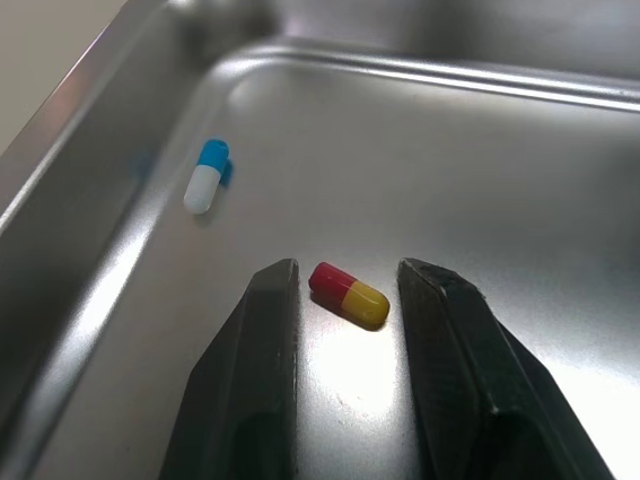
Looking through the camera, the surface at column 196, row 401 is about 0.062 m away.
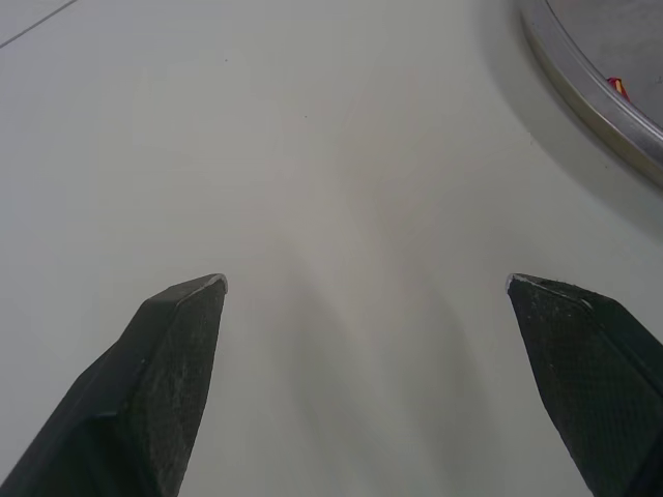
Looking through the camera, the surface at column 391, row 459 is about 0.124 m away.
